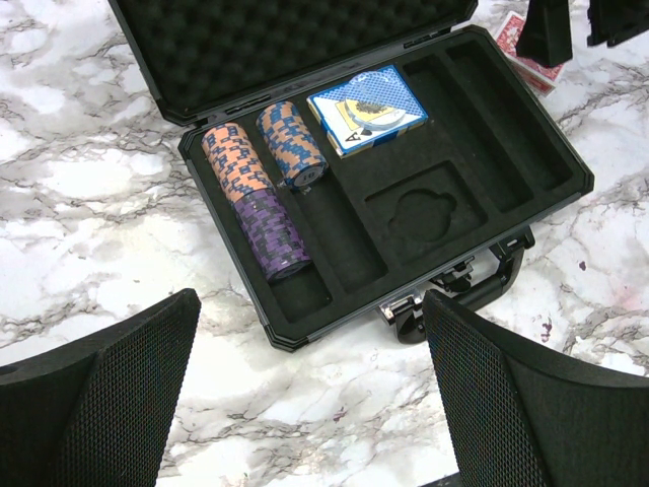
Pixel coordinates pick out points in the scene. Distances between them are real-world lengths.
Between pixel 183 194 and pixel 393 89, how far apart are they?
0.731 feet

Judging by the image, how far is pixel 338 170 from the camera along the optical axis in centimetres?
34.5

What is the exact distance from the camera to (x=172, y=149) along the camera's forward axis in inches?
15.51

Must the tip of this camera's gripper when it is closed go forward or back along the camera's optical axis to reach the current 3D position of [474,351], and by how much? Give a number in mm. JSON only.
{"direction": "back", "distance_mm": 51}

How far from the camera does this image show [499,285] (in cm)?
36.8

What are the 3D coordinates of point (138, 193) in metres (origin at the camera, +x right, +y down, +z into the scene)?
(-0.182, -0.053, 0.379)

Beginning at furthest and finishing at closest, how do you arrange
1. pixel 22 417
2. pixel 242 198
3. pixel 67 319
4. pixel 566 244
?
pixel 566 244, pixel 67 319, pixel 242 198, pixel 22 417

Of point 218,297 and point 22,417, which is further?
point 218,297

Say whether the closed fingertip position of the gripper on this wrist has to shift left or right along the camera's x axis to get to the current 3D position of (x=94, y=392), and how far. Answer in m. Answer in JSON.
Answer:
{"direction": "left", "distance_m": 0.042}

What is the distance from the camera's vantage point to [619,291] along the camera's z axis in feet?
1.34

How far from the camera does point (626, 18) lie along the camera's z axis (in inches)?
12.23

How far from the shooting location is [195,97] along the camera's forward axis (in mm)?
353

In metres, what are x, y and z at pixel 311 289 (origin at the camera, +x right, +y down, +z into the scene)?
(-0.013, 0.034, 0.331)

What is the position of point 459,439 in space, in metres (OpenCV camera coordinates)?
(0.037, 0.053, 0.110)

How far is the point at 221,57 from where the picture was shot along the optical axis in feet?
1.14

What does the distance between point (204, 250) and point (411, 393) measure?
9.11 inches

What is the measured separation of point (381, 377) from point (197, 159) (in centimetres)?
25.2

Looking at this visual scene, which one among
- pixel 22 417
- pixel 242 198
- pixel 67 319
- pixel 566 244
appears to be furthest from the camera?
pixel 566 244

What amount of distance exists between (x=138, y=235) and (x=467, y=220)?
303mm

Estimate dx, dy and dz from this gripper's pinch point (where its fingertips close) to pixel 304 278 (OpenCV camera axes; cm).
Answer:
(-1.3, 0.6, 18.3)

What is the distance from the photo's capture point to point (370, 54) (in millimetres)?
384

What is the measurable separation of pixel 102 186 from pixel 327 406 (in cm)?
29.4

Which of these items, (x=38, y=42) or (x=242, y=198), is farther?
(x=38, y=42)

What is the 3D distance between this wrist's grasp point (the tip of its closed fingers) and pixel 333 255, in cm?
19.6

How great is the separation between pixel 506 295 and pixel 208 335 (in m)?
0.29

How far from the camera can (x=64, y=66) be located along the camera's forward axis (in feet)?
1.33

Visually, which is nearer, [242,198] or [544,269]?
[242,198]
